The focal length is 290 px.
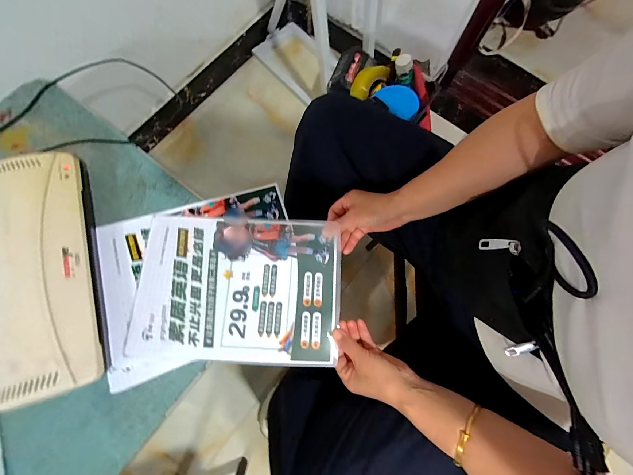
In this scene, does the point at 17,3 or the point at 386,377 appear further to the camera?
the point at 17,3

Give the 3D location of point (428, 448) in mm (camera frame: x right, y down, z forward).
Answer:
(128, 241, 329)

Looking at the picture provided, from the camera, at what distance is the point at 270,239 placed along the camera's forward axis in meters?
0.46

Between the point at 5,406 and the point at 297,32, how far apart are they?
4.226ft

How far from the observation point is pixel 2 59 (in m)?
1.32

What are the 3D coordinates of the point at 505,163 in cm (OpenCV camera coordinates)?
(21.8, -8.5, 33.1)

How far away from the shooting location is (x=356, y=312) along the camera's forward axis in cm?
84.5

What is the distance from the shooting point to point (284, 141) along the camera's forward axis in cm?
106.4

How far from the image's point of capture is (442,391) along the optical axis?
0.35 meters

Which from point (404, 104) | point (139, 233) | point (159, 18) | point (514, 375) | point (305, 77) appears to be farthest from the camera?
point (159, 18)

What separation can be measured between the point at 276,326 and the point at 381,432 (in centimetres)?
18.8

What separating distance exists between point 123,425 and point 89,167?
404 millimetres

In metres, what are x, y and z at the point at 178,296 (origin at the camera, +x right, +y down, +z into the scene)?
(-0.207, 0.087, 0.429)

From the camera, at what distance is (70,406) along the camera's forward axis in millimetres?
388

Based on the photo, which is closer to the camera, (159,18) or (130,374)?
(130,374)

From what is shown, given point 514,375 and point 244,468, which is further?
point 244,468

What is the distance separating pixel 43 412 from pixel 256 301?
1.022 ft

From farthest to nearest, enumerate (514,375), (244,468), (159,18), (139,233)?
(159,18) → (244,468) → (139,233) → (514,375)

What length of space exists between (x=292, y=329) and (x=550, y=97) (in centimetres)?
40.7

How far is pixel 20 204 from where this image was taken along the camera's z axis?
1.311ft

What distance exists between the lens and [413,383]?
14.13 inches

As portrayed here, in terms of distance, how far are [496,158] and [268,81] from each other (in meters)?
0.96

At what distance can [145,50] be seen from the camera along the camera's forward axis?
2.870 feet
